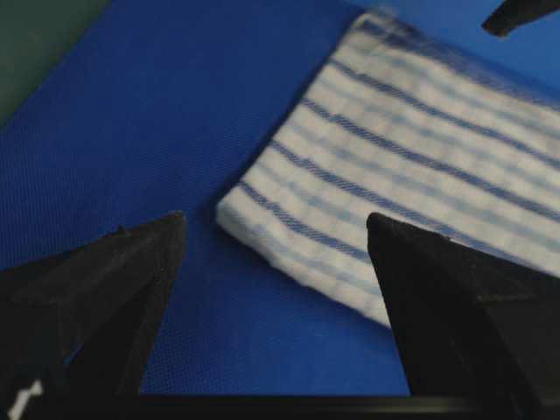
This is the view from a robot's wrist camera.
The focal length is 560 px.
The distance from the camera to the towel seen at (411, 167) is 9.5 inches.
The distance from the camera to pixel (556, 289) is 3.8 inches.
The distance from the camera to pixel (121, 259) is 4.6 inches.
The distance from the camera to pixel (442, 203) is 9.3 inches.
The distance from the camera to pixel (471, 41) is 10.7 inches.
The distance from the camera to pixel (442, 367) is 4.9 inches.
